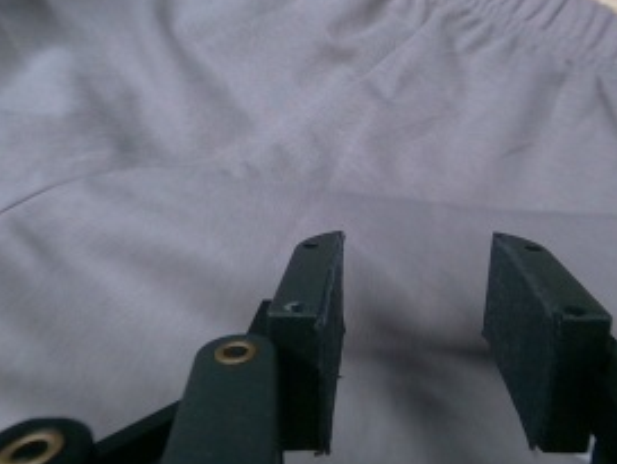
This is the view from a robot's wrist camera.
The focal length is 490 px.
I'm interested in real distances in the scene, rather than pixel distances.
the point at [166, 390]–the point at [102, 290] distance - 1.7 inches
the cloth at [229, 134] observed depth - 7.6 inches
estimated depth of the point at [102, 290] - 6.4 inches
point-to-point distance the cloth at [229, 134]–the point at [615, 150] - 5.6 inches
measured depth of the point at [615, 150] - 6.4 inches
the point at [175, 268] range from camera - 6.4 inches
